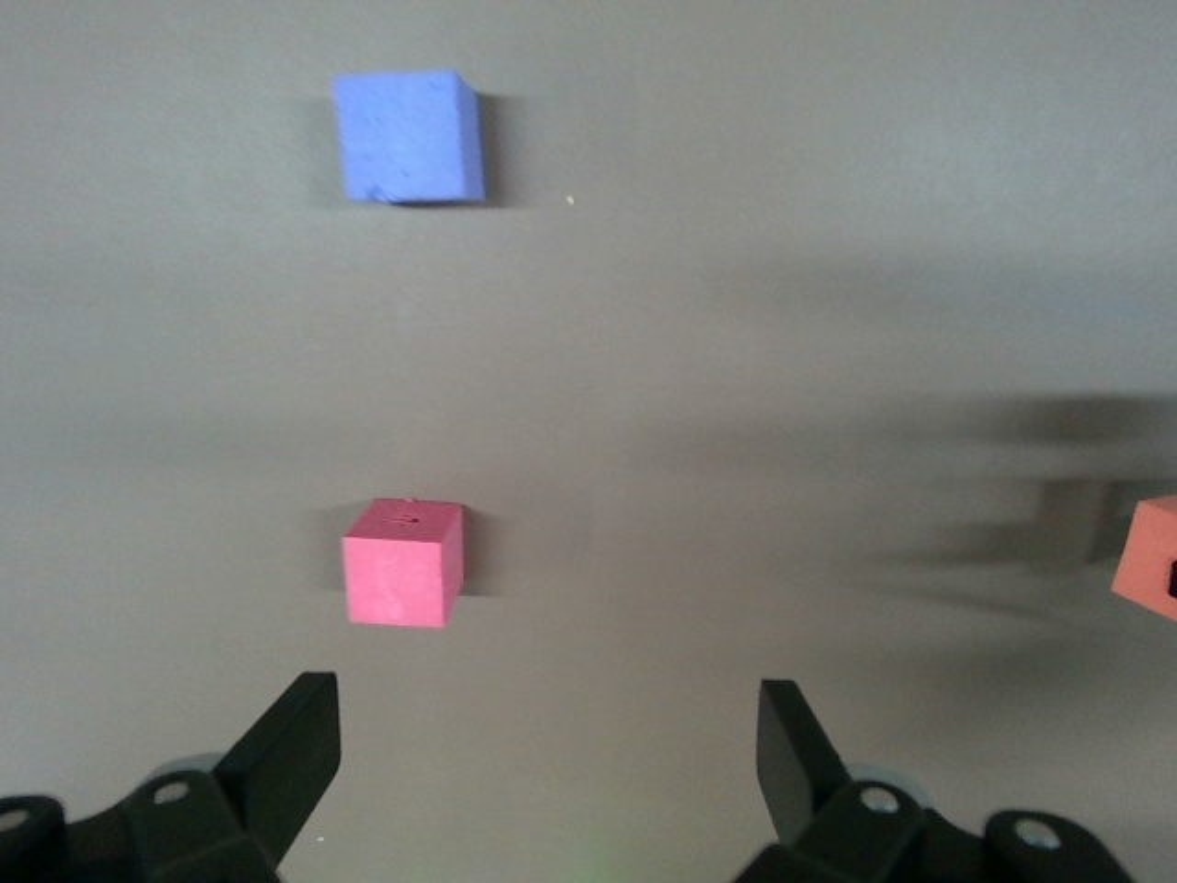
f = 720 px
[INFO] Euclidean the orange block located at (x=1146, y=574)–the purple-blue cube located at (x=411, y=146): 467 millimetres
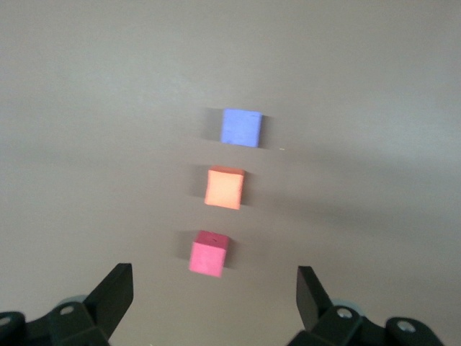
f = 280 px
[INFO] Euclidean the orange block located at (x=225, y=179)–the red-pink cube located at (x=210, y=245): 130 millimetres
